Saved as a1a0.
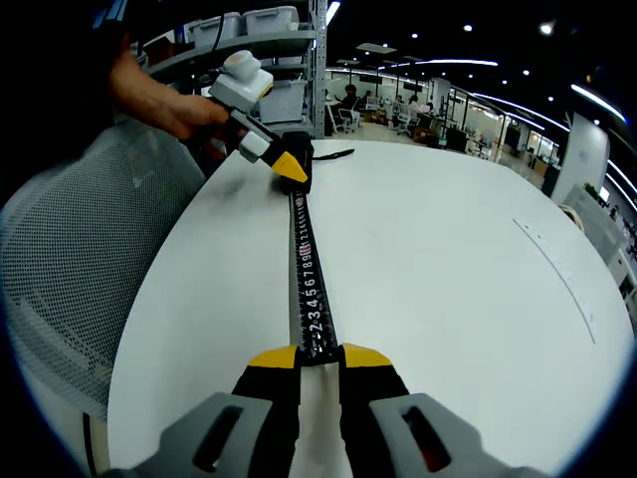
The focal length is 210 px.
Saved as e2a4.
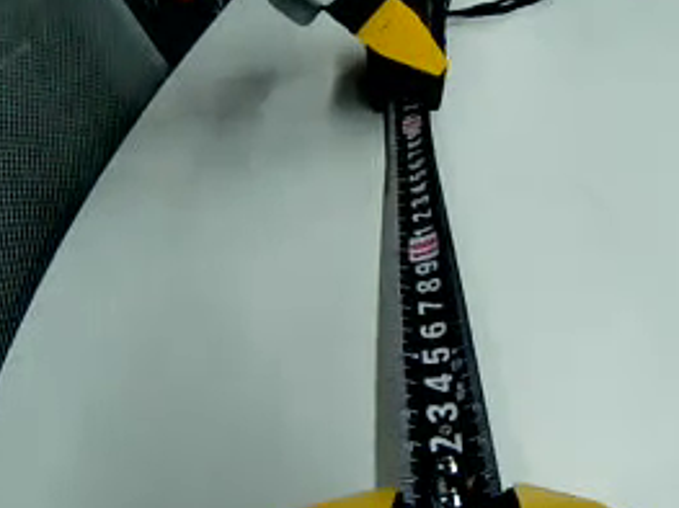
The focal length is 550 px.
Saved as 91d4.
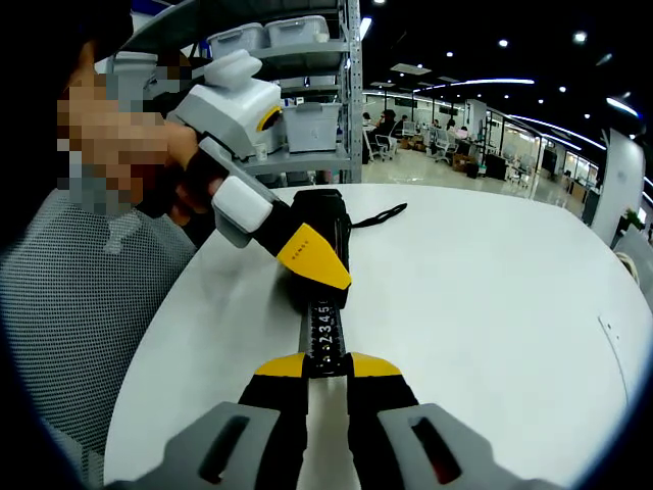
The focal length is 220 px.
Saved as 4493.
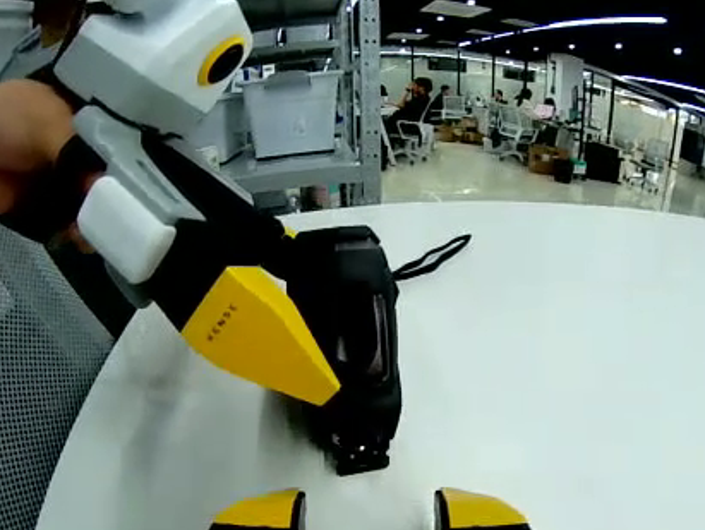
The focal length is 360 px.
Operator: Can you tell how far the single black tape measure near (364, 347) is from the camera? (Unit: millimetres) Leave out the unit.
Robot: 137
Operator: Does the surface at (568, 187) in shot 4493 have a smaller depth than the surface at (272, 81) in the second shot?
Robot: No
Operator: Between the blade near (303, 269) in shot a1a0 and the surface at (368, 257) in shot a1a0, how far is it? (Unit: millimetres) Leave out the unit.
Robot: 69
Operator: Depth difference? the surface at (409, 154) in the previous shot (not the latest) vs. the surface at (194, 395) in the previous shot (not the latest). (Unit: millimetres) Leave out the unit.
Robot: 4614
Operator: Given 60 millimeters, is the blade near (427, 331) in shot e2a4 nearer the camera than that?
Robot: No
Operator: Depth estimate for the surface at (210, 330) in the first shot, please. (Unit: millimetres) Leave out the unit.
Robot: 138
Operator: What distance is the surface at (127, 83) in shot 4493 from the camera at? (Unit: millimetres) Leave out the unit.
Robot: 99
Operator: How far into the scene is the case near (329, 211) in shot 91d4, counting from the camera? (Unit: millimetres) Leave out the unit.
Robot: 169
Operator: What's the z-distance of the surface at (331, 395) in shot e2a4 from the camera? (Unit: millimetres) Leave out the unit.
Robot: 172
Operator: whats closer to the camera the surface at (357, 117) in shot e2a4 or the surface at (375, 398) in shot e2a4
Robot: surface at (375, 398) in shot e2a4
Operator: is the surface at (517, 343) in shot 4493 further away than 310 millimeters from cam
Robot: No
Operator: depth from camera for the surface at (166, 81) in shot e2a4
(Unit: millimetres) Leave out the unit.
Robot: 388
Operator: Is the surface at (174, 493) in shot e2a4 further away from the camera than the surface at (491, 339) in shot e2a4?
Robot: No
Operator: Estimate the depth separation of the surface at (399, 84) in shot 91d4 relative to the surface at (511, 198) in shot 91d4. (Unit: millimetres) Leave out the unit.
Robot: 4146
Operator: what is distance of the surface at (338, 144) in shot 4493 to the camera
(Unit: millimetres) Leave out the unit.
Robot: 1178
